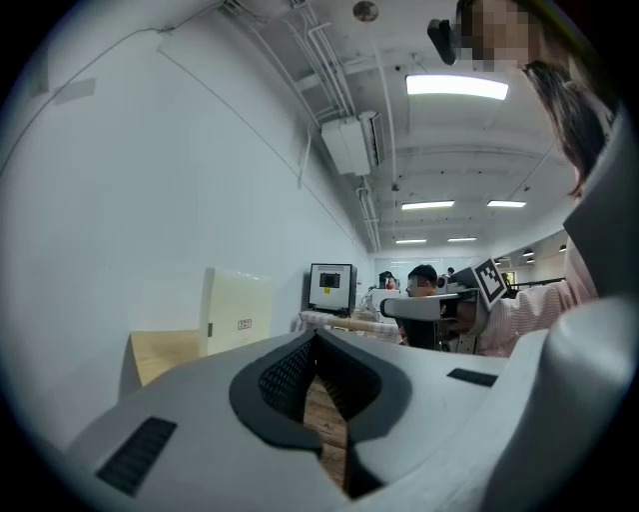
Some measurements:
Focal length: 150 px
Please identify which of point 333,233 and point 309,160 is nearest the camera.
Point 309,160.
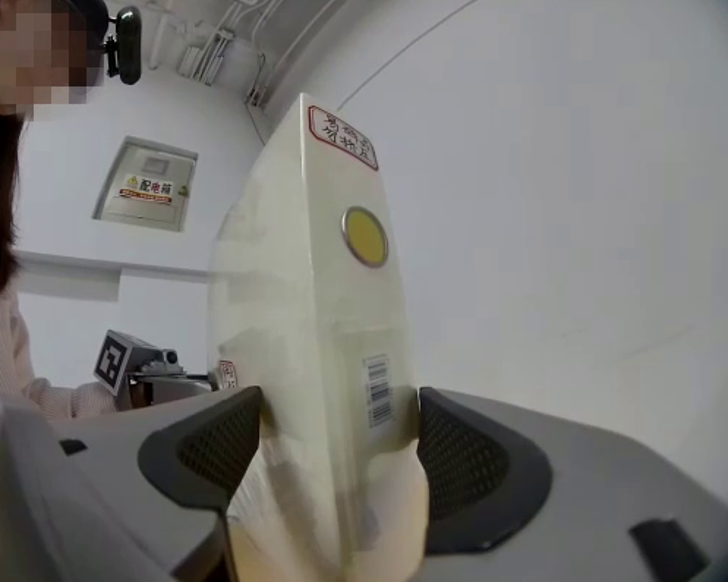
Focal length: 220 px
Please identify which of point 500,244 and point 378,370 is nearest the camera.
Point 378,370.
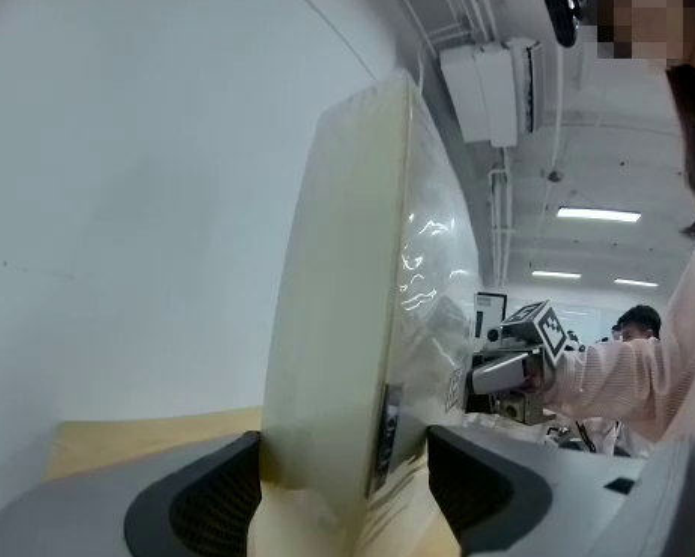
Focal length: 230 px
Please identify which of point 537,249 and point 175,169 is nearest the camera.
Point 175,169.
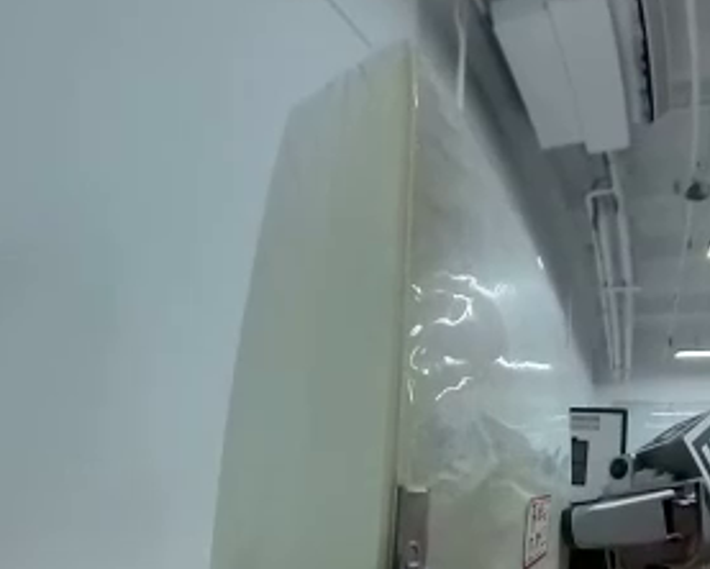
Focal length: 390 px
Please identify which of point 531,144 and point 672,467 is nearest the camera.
Point 672,467.
